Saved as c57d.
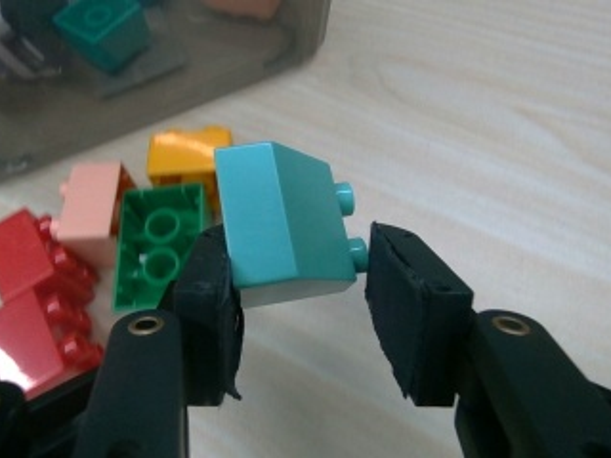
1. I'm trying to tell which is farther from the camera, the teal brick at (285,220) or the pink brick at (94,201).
pink brick
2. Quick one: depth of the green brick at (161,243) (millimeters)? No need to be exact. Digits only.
148
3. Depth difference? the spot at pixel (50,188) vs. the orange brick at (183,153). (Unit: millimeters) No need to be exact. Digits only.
29
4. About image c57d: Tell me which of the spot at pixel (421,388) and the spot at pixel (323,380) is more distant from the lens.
spot at pixel (323,380)
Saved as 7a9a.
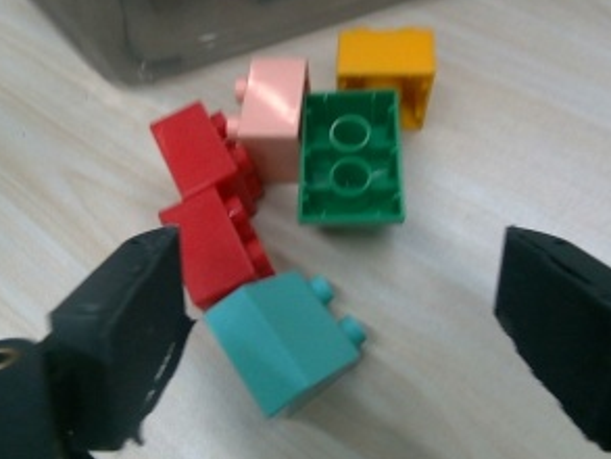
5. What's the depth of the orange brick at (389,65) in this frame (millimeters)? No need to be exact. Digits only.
147
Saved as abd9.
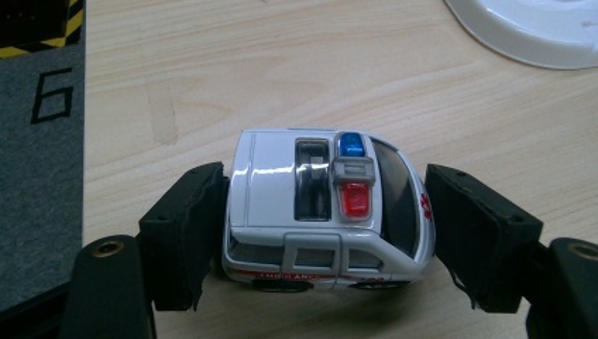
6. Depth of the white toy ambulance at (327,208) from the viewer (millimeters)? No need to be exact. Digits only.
74
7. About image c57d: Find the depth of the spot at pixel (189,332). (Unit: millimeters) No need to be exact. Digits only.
71
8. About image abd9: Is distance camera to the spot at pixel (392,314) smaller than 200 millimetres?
Yes.
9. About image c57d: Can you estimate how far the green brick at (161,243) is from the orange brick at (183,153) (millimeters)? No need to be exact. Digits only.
35
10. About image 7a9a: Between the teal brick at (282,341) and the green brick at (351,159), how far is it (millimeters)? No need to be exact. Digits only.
62
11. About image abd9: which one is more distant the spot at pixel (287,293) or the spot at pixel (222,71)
spot at pixel (222,71)
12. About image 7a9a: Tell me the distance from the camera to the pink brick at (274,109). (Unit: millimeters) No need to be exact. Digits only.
145
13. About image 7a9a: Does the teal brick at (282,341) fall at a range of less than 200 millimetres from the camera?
Yes.
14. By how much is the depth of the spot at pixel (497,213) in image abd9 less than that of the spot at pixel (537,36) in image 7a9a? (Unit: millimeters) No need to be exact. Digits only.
120
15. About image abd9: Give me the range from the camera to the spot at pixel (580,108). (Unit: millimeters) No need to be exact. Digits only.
130
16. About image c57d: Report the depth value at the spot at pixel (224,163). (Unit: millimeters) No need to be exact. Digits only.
89
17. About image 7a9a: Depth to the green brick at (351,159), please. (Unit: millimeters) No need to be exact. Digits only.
145
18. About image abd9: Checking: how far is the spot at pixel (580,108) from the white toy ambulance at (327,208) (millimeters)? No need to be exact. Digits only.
131
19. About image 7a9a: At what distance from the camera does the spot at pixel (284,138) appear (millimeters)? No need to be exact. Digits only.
143
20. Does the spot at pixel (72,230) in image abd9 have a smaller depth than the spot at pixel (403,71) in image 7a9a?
No.
